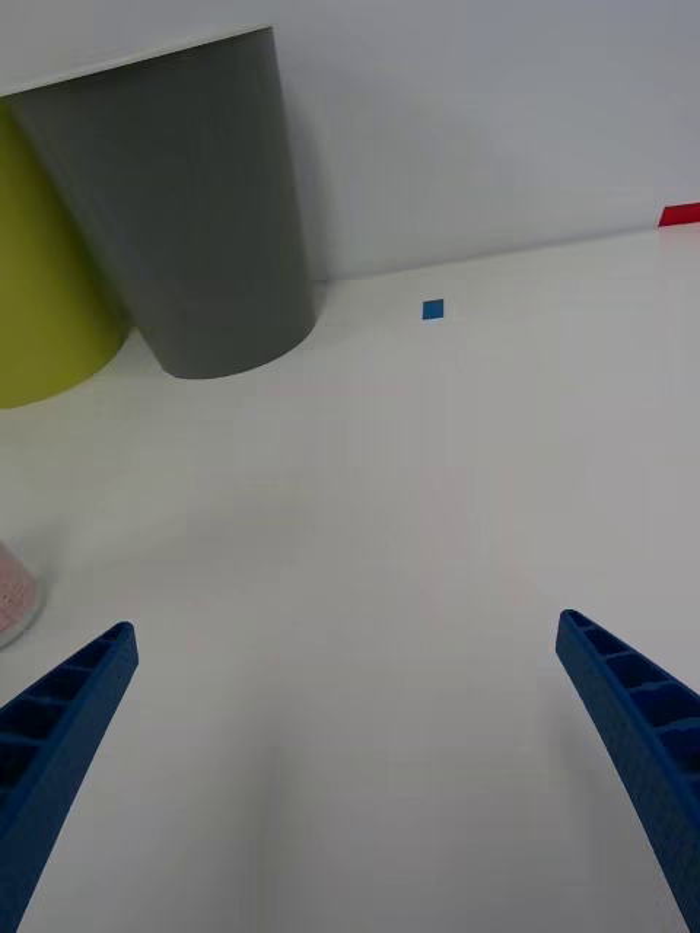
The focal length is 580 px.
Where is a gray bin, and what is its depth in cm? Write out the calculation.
Location: (190, 204)
Endpoints: (135, 57), (225, 377)
Apparent size = sqrt((225 - 135)^2 + (377 - 57)^2) = 332 px
Physical size: about 23.1 cm
Distance = focal length * physical size / apparent size = 580 * 23.1 / 332 = 40.4 cm
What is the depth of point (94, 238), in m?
0.431
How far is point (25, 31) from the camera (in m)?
0.493
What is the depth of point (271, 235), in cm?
44.8
